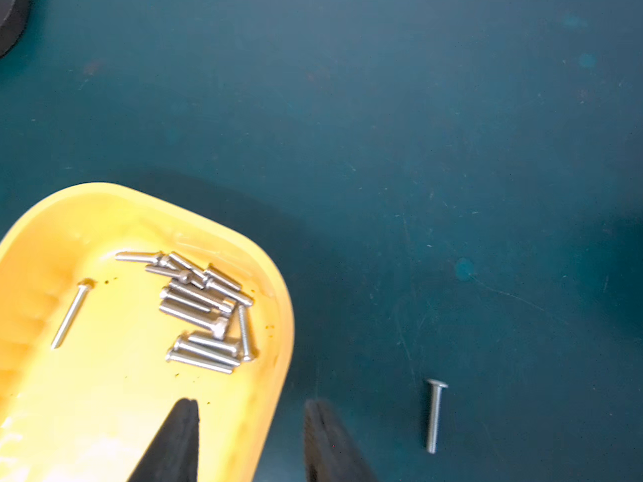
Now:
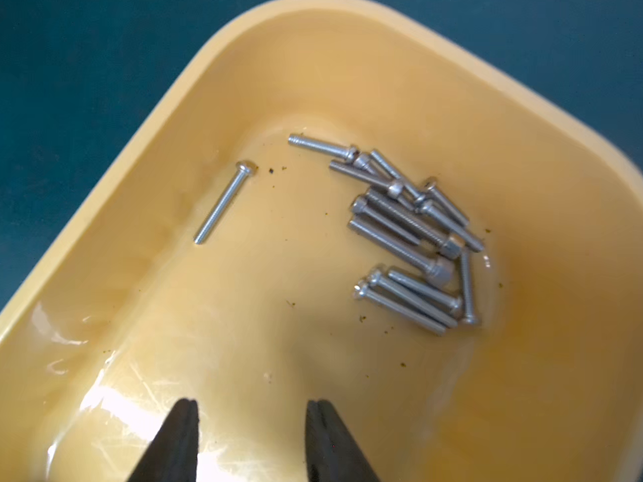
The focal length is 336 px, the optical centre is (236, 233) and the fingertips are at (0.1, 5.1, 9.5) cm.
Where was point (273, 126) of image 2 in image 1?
[102, 252]
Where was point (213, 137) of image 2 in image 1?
[43, 275]
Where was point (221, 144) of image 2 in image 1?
[56, 276]
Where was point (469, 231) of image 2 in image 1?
[242, 293]
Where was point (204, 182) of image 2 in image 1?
[52, 302]
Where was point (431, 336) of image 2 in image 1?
[225, 376]
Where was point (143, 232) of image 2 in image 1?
out of view
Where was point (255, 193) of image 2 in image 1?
[96, 301]
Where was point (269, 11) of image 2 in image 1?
[51, 200]
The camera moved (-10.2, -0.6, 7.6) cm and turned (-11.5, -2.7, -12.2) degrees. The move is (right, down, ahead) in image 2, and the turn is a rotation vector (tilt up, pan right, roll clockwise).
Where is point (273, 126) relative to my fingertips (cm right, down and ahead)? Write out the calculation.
Same point in image 1: (102, 252)
Lens distortion: small
Without the rotation = (102, 252) rotated by (11.5, 2.7, 12.2) degrees = (124, 158)
Disparity in x = 124 - 273 = -149 px
Pixels from centre = 124 - 236 = -112 px
Depth = (focal length · move right - pixels from centre · move ahead) / disparity = (336 · (-10.2) - (-112) · 7.6) / (-149) = (-3427.2 - (-851.2)) / (-149) = -2576 / (-149) = 17.3 cm
Right of the camera ≈ 1.9 cm
Down from the camera ≈ -5.2 cm
Offset = (right, down, depth) - fingertips = (1.9, -5.2, 17.3) - (0.1, 5.1, 9.5) = (1.8, -10.3, 7.8) cm
Would closing now pinch that exact spot? no
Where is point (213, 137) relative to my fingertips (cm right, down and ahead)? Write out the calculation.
Same point in image 1: (43, 275)
Lens distortion: small
Without the rotation = (43, 275) rotated by (11.5, 2.7, 12.2) degrees = (65, 168)
Disparity in x = 65 - 213 = -148 px
Pixels from centre = 65 - 236 = -171 px
Depth = (focal length · move right - pixels from centre · move ahead) / disparity = (336 · (-10.2) - (-171) · 7.6) / (-148) = (-3427.2 - (-1299.6)) / (-148) = -2127.6 / (-148) = 14.4 cm
Right of the camera ≈ -1.0 cm
Down from the camera ≈ -3.9 cm
Offset = (right, down, depth) - fingertips = (-1.0, -3.9, 14.4) - (0.1, 5.1, 9.5) = (-1.1, -9.0, 4.9) cm
Would closing now pinch that exact spot? no
